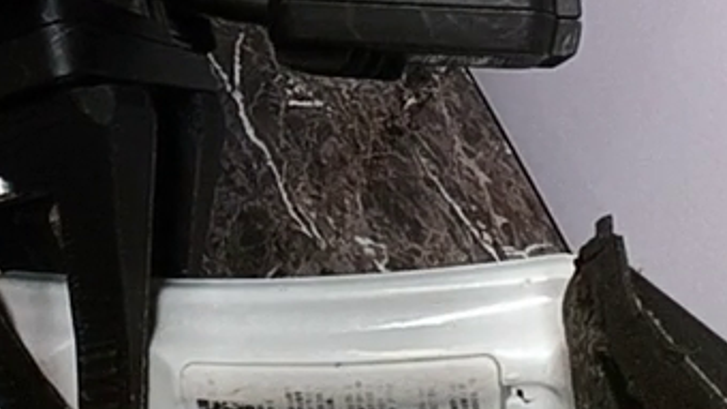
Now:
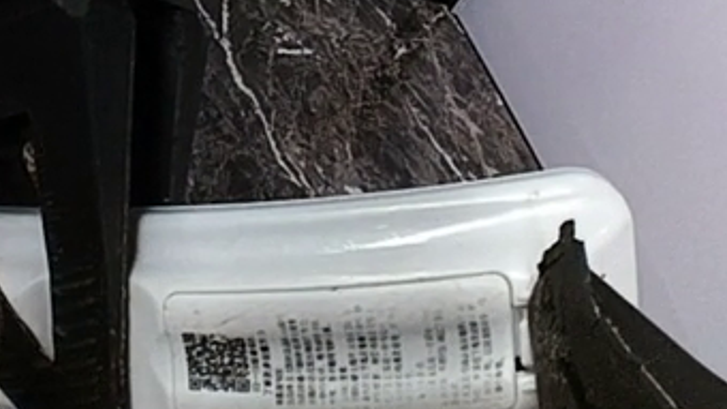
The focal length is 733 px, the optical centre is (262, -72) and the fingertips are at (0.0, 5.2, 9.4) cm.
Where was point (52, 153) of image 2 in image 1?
[79, 241]
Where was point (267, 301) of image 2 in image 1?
[276, 374]
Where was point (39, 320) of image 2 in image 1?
[66, 383]
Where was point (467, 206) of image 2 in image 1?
[464, 291]
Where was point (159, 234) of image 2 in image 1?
[177, 307]
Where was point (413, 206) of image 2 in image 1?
[415, 289]
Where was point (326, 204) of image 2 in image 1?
[333, 283]
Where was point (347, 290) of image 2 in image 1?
[349, 366]
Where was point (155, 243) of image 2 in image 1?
[173, 315]
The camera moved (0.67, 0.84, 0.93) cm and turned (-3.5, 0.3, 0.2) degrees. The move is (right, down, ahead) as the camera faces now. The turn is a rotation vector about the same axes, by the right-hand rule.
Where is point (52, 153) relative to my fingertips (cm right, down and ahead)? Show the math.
In image 1: (79, 241)
Lens distortion: large, but it has little effect on this depth
Corrected for the turn = (79, 241) rotated by (3.5, -0.3, -0.2) degrees = (80, 190)
Parallax in y = 190 − 153 = 37 px
Pixels from centre = 190 − (-72) = 262 px
Depth = (focal length × move down − pixels from centre × move ahead) ÷ parallax = (733 × 0.84 − 262 × 0.93) ÷ 37 = (615.72 − 243.66) ÷ 37 = 372.06 ÷ 37 = 10.1 cm
Right of the camera ≈ -3.1 cm
Down from the camera ≈ 3.3 cm
From the fingertips = (right, down, depth) − fingertips = (-3.1, 3.3, 10.1) − (0.0, 5.2, 9.4) = (-3.1, -1.9, 0.7) cm
Would the fingertips close on that exact spot? maybe
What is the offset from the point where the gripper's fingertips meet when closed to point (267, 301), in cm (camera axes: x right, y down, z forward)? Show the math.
In image 1: (276, 374)
Lens distortion: too large to triangulate
Depth by eye ≈ 10.4 cm
Right of the camera ≈ 0.1 cm
Down from the camera ≈ 5.8 cm
From the fingertips = (right, down, depth) − fingertips = (0.1, 5.8, 10.4) − (0.0, 5.2, 9.4) = (0.1, 0.6, 1.0) cm
Would the fingertips close on that exact spot? maybe
